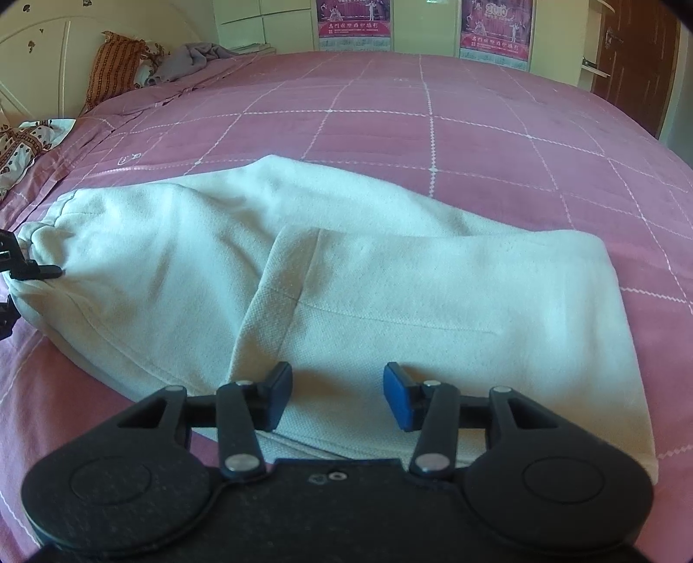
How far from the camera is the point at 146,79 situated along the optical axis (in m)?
0.798

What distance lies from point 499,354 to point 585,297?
79 millimetres

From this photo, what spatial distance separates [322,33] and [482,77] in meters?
1.129

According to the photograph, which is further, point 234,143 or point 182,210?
point 234,143

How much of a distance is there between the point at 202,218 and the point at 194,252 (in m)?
0.033

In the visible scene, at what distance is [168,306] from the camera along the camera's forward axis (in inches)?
8.01

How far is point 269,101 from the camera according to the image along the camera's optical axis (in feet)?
1.601

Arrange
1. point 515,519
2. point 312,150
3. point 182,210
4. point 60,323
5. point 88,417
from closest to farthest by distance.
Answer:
point 515,519, point 88,417, point 60,323, point 182,210, point 312,150

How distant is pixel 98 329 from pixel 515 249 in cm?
29.9

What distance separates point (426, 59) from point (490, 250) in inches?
38.76

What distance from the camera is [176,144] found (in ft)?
1.412

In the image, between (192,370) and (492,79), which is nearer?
(192,370)

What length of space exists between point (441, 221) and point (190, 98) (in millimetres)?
703

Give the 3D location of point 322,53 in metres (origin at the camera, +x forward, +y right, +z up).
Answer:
(0.957, -0.065, 0.891)

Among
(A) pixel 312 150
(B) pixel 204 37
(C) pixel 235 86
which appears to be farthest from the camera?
(B) pixel 204 37

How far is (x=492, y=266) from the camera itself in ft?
0.632

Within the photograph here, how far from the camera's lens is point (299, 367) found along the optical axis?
0.540 feet

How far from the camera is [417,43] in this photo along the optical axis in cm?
126.8

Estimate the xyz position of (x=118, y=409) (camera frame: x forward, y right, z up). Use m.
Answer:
(0.156, -0.136, -0.070)

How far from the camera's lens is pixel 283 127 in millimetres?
410

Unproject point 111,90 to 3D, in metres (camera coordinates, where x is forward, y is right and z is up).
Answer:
(0.708, -0.754, 0.678)

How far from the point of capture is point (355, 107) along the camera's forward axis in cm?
43.2

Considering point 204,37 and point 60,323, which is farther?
point 204,37
